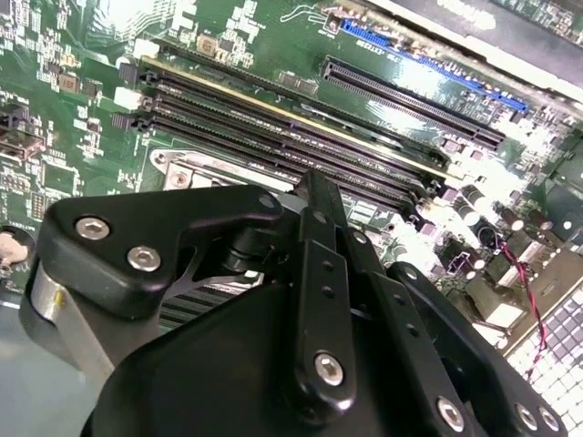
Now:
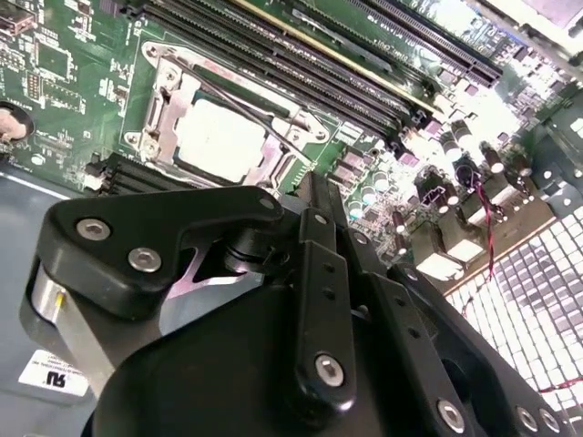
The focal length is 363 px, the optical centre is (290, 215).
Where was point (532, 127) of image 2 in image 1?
[541, 182]
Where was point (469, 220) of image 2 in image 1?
[499, 282]
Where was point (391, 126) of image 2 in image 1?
[404, 199]
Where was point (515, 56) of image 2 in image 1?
[511, 120]
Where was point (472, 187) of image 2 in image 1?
[497, 248]
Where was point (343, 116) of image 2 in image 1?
[356, 196]
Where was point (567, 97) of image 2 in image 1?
[567, 150]
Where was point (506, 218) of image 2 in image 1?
[536, 275]
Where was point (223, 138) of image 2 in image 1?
hidden
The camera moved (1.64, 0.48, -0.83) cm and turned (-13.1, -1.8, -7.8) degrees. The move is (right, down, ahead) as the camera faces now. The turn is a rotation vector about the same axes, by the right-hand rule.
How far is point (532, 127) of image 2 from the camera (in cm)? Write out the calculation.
Match in image 1: (541, 182)
Lens distortion: small
Without the rotation = (541, 182) rotated by (13.1, 1.8, 7.8) degrees = (576, 132)
Parallax in x = 576 − 532 = 44 px
Pixels from centre = 576 − 290 = 286 px
Depth = (focal length × move right − pixels from centre × move ahead) / parallax = (363 × 1.64 − 286 × (-0.83)) / 44 = (595.32 − (-237.38)) / 44 = 832.7 / 44 = 18.9 cm
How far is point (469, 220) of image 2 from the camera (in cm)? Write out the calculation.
Match in image 1: (499, 282)
Lens distortion: small
Without the rotation = (499, 282) rotated by (13.1, 1.8, 7.8) degrees = (504, 227)
Parallax in x = 504 − 469 = 35 px
Pixels from centre = 504 − 290 = 214 px
Depth = (focal length × move right − pixels from centre × move ahead) / parallax = (363 × 1.64 − 214 × (-0.83)) / 35 = (595.32 − (-177.62)) / 35 = 772.94 / 35 = 22.1 cm
